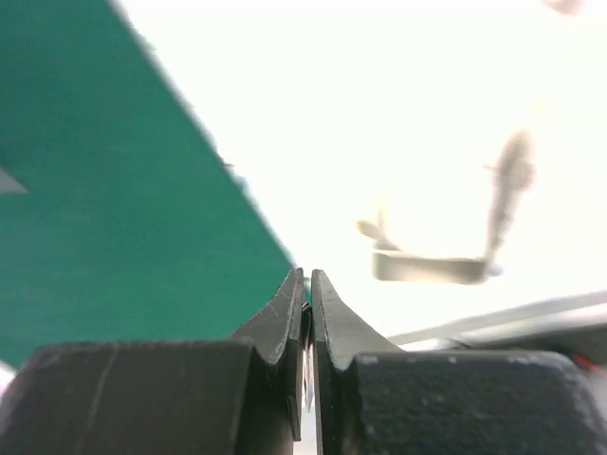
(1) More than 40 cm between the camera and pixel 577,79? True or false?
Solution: False.
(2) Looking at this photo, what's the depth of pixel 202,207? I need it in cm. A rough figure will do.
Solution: Somewhere near 28 cm.
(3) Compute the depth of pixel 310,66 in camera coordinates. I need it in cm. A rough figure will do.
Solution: It's 20 cm away.
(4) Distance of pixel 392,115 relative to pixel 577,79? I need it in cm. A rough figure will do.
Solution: Estimated: 9 cm.
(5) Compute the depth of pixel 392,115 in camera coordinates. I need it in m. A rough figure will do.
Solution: The camera is 0.21 m from pixel 392,115.
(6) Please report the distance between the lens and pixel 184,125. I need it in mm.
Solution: Looks like 234 mm.
